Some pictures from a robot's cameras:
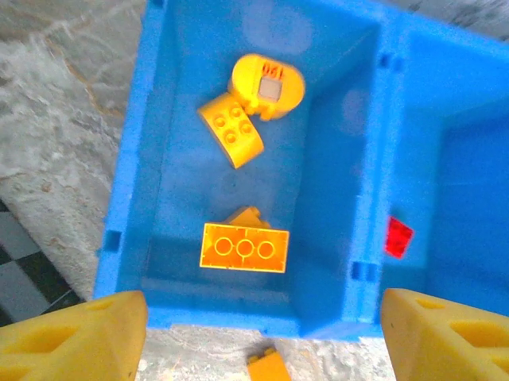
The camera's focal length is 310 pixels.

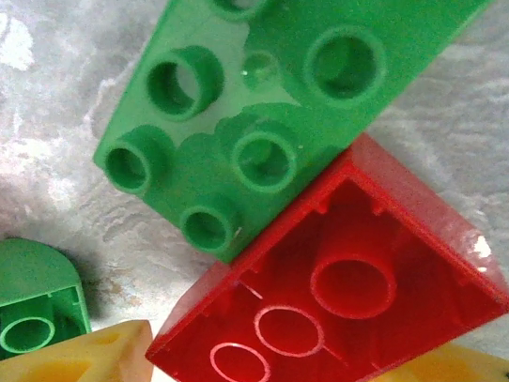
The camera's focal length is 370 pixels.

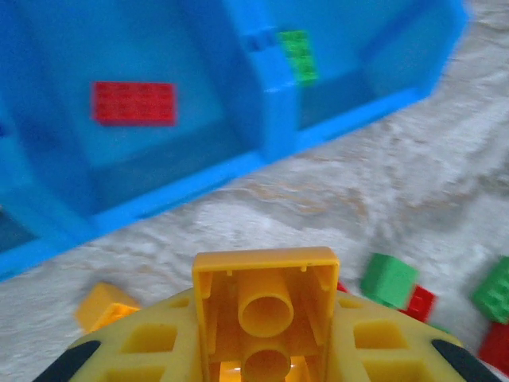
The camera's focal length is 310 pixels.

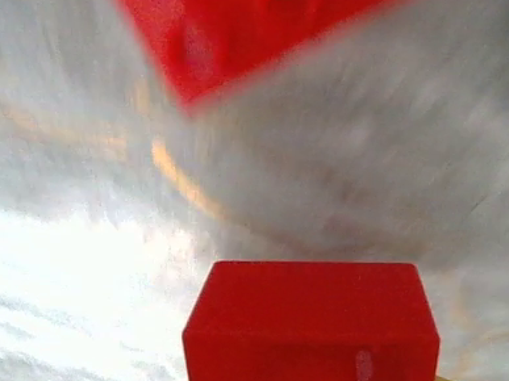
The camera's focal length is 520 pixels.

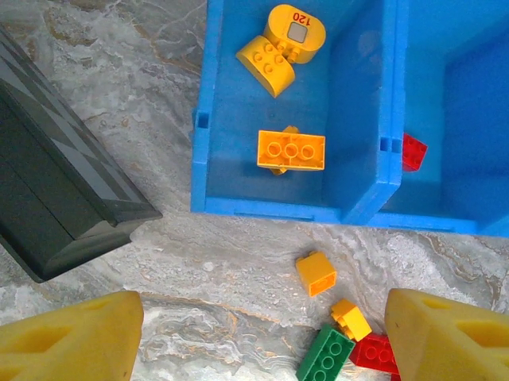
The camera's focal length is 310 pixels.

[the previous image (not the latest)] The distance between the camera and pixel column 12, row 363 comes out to 13.7 centimetres.
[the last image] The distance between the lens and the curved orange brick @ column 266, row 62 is 32.6 centimetres.
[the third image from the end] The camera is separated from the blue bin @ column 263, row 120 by 20.4 centimetres.
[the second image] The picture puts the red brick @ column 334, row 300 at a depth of 5.5 centimetres.
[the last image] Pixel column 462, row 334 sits 6.3 centimetres from the camera.
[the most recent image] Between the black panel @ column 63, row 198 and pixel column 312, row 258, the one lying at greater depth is pixel column 312, row 258.
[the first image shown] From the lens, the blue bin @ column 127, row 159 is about 16.5 centimetres away.
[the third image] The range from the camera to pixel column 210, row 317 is 7.2 centimetres.
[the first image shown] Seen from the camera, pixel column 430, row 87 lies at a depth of 27.5 centimetres.
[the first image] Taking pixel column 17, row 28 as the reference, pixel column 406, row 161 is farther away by 7.1 centimetres.
